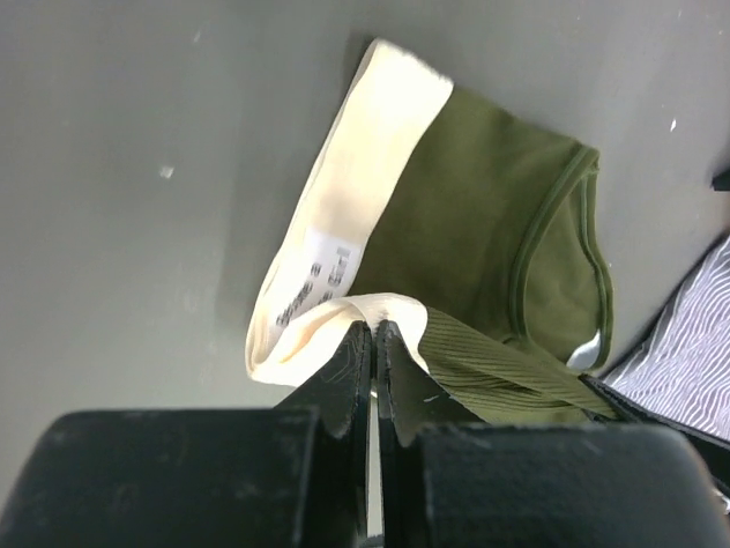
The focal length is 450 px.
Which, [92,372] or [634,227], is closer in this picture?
[92,372]

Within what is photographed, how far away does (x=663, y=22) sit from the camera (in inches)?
9.09

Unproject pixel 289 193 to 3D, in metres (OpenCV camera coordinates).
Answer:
(-0.033, -0.035, 0.195)

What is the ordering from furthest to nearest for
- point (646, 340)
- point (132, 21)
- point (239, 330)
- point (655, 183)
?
point (646, 340) → point (655, 183) → point (239, 330) → point (132, 21)

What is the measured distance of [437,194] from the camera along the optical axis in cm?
21.8

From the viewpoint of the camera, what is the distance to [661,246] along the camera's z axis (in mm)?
303

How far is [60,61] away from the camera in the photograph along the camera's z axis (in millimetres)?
150

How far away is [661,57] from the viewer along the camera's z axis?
0.24 meters

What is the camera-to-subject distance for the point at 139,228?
17.9 cm

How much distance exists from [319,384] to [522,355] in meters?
0.12

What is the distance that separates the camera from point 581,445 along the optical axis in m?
0.03

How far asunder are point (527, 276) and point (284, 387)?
0.477ft

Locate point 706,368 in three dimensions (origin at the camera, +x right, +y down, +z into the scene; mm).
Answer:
(295, 81, 380)

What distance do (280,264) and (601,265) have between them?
0.665ft

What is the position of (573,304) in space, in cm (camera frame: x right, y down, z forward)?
(13.4, 2.0, 28.7)

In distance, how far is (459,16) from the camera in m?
0.19

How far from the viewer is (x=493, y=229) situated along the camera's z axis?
9.36 inches

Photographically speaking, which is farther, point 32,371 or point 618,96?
point 618,96

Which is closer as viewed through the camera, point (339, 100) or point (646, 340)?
point (339, 100)

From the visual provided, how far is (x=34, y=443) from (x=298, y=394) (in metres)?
0.18

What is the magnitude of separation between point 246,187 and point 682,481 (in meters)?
0.18

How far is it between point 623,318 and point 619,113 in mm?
147

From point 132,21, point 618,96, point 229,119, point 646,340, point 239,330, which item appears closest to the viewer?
point 132,21
